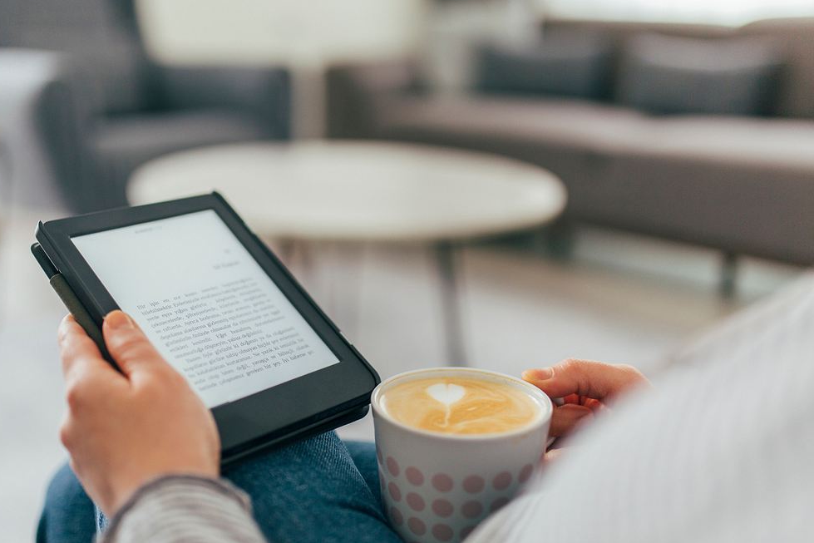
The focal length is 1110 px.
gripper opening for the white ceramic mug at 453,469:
0.089 m.
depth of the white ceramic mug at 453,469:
0.572 m.
